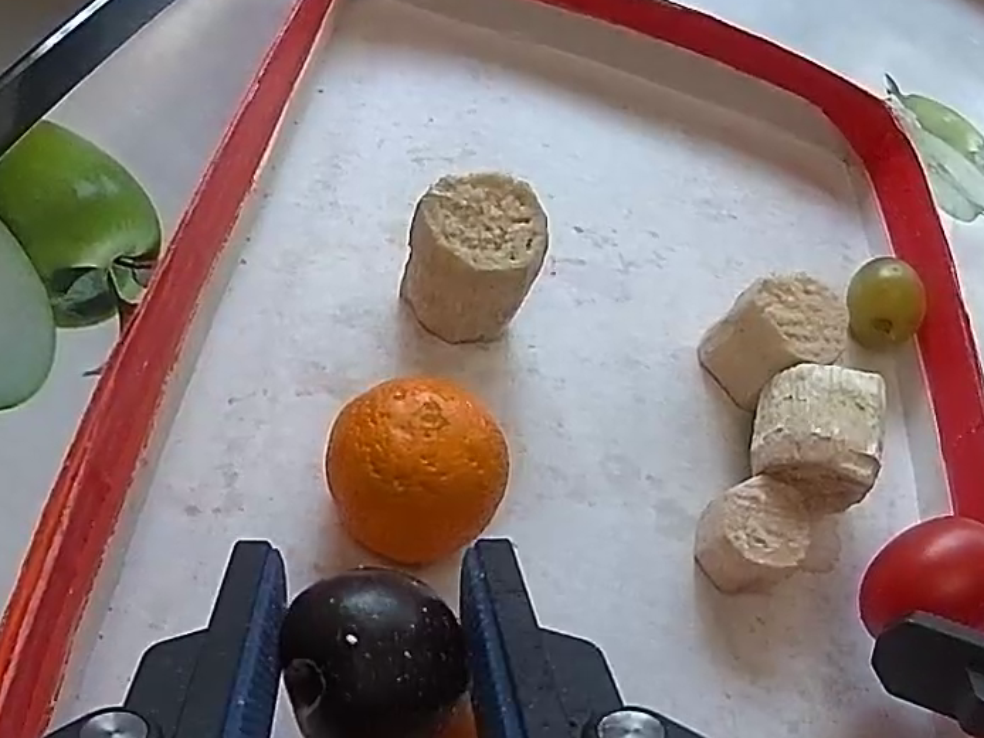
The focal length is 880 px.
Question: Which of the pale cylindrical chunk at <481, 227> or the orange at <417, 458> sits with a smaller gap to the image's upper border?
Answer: The pale cylindrical chunk.

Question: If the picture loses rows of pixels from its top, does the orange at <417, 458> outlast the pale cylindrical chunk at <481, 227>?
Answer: Yes.

